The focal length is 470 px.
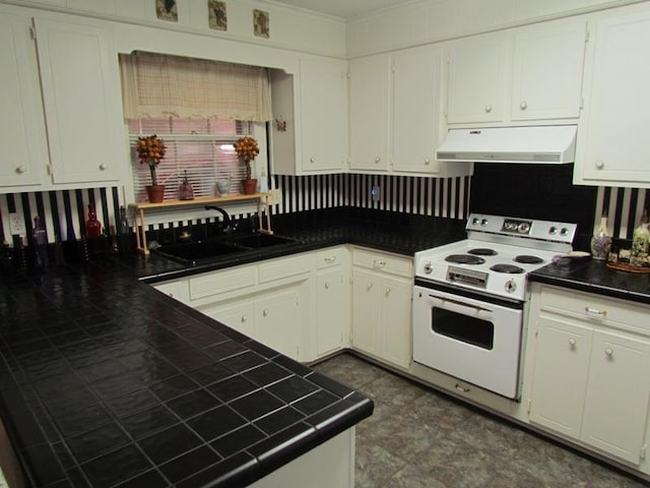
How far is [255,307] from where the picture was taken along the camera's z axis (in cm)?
311

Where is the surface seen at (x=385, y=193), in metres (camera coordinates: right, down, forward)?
(0.52, -0.43, 4.00)

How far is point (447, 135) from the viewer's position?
3.16 meters

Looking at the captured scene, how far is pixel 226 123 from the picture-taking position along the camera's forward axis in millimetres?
3531

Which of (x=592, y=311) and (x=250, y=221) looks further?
(x=250, y=221)

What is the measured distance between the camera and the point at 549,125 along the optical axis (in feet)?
8.71

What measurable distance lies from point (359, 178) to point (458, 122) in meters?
1.27

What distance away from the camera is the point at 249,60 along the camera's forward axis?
3.23 metres

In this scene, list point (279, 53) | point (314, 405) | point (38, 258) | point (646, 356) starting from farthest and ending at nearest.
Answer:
point (279, 53) > point (38, 258) > point (646, 356) > point (314, 405)

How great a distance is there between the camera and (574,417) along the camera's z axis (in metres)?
2.46

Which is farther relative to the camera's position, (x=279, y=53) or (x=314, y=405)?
(x=279, y=53)

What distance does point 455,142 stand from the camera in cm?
301

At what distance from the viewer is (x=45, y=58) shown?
2354 mm

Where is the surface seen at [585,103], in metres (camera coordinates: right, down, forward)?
(1.40, -0.75, 2.50)

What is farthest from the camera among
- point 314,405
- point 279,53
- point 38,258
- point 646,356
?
point 279,53

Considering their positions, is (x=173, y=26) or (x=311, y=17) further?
(x=311, y=17)

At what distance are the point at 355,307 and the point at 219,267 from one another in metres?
1.22

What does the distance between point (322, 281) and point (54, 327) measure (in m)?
1.96

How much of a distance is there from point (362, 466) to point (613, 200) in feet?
6.77

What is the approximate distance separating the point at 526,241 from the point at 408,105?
125cm

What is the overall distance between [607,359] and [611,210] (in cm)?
92

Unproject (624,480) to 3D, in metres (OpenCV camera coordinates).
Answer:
(1.49, 1.18, 2.33)

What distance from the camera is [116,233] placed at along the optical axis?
297 cm
